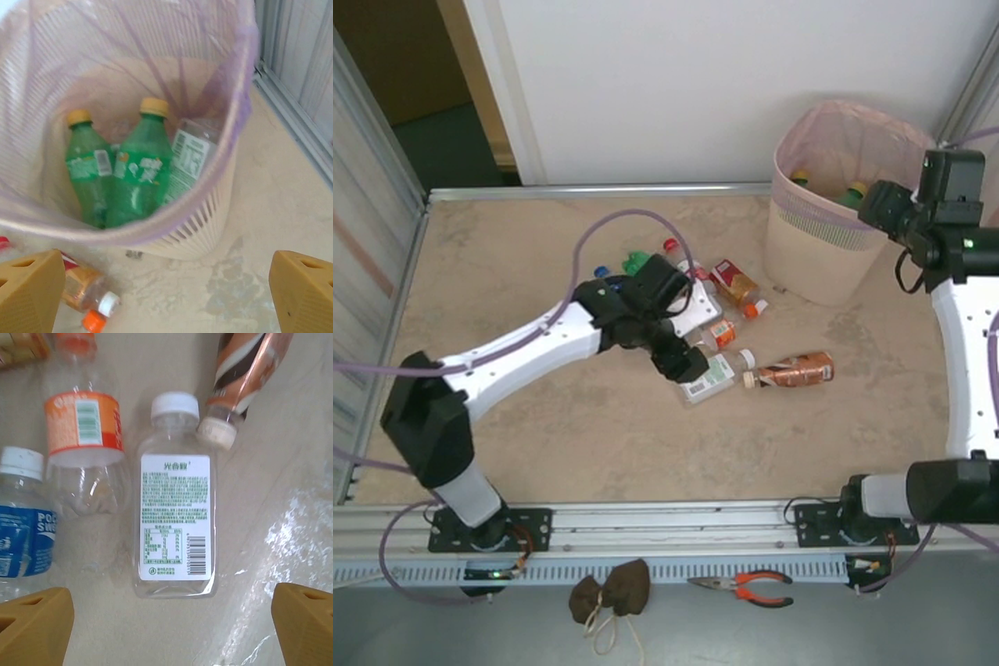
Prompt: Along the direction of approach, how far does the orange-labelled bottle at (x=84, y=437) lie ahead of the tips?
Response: Approx. 11.5 cm

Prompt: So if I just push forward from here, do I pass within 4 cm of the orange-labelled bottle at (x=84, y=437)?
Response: Nope

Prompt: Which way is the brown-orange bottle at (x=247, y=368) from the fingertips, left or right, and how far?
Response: Right 6.1 cm

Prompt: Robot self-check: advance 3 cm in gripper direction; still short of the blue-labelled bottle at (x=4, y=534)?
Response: Yep

